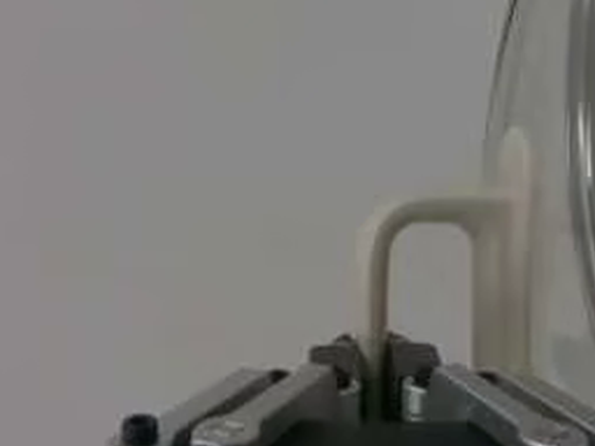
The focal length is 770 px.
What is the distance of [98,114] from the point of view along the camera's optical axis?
551mm

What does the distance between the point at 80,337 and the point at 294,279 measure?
15.9cm

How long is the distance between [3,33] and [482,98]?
344 millimetres

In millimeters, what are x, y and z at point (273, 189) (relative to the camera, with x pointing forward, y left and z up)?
(541, 16, 24)

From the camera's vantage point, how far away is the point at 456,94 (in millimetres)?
525

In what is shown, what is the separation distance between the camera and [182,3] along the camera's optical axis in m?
0.54

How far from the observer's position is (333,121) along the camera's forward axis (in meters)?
0.54

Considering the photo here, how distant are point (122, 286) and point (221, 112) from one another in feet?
0.47

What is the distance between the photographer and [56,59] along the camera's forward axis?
550 millimetres

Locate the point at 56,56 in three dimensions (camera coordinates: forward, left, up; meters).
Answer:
(0.550, 0.171, 0.119)

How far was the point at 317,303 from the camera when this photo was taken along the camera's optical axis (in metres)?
0.54

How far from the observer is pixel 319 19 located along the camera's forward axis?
0.53 meters

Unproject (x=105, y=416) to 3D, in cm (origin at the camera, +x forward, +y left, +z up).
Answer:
(56.4, 13.6, -13.7)

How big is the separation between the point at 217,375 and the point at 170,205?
0.406 ft

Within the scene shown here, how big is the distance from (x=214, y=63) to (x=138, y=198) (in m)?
0.11

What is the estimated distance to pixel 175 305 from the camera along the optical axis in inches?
21.76

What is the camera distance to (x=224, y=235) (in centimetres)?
54.7

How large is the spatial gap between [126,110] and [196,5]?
0.09m
